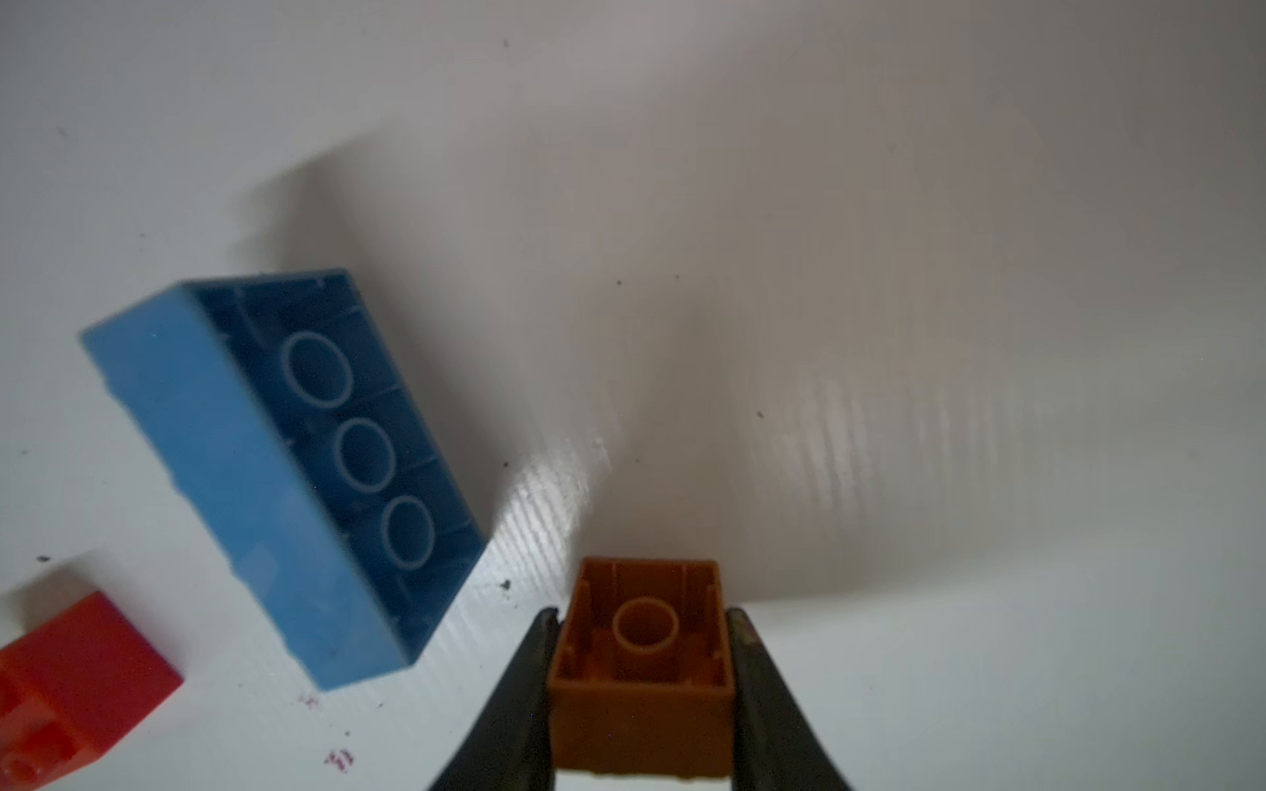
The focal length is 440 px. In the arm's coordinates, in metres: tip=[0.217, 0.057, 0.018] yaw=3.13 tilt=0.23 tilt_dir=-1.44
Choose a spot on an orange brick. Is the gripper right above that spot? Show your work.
Orange brick: at (641, 699)
Spot straight below the gripper: (643, 642)
Error right in the image ≈ 0.001 m
Error up in the image ≈ 0.009 m (as if seen from straight overhead; perspective puts the point's pixel below the landing spot)
Image right, in the arm's axes = (cos(yaw), sin(yaw)) = (cos(3.13), sin(3.13)) = (-1.000, 0.012)
Image up, in the arm's axes = (-sin(yaw), cos(yaw)) = (-0.012, -1.000)
Move = error right × image right + error up × image up = 0.001 × (-1.000, 0.012) + 0.009 × (-0.012, -1.000) = (-0.001, -0.009) m
Goal = tip + move = (0.217, 0.057) + (-0.001, -0.009) = (0.216, 0.048) m
Length of the move = √((-0.001)² + (-0.009)²) = 0.009 m
Lined up (within 0.02 m)? 0.009 < 0.02, so yes
